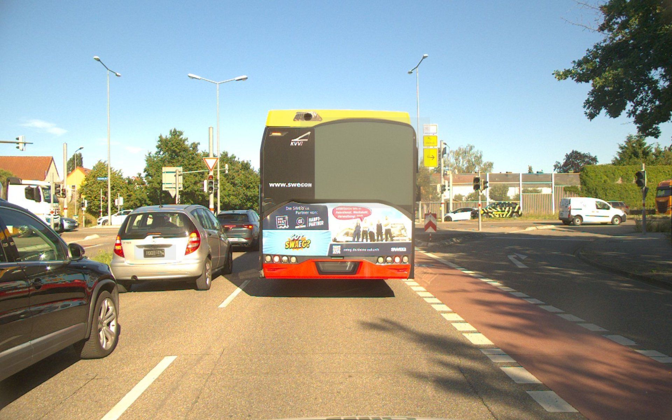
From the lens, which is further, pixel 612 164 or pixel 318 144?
pixel 612 164

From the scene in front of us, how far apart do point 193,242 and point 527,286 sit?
262 inches

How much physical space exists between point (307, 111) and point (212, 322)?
3.52 meters

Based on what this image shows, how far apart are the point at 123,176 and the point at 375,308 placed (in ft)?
220

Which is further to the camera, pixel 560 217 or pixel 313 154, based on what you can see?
pixel 560 217

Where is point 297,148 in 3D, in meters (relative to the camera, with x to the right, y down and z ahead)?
(-0.70, -0.88, 9.01)

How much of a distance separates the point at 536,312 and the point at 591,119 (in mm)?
8708

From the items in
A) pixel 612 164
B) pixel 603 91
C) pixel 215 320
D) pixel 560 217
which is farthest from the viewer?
pixel 612 164

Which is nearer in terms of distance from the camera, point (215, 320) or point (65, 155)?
point (215, 320)

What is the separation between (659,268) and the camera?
43.7 feet

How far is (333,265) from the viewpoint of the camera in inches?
362

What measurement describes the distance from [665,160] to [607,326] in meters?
72.4

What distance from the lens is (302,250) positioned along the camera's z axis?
355 inches

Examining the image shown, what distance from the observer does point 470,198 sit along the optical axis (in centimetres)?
6549

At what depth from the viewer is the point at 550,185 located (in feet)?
217

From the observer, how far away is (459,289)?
35.3 ft

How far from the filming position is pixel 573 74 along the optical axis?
47.2 ft

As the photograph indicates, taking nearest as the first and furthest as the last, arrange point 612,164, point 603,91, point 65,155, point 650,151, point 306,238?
point 306,238, point 603,91, point 65,155, point 612,164, point 650,151

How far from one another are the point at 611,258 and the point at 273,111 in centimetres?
1146

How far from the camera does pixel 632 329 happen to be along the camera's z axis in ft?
24.2

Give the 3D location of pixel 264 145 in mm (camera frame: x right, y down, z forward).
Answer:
(-1234, -944, 9079)

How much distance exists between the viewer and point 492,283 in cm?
1170

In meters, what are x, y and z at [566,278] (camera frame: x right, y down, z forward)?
(5.04, 1.54, 12.69)
